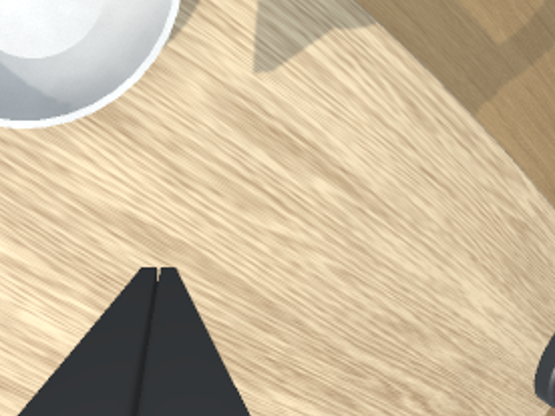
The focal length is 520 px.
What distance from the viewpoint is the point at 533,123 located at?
134.0 cm

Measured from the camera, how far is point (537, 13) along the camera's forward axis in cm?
126.8

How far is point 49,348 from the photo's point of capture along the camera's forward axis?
9.48 inches

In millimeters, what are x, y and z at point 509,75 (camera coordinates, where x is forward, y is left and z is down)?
(1267, -630, -336)

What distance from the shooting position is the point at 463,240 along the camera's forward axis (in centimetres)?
32.4

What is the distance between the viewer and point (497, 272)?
0.345 m

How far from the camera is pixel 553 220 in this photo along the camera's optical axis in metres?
0.359

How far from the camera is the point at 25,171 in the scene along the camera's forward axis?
21.7 cm

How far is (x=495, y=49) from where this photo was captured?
1230mm

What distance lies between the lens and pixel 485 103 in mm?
1253
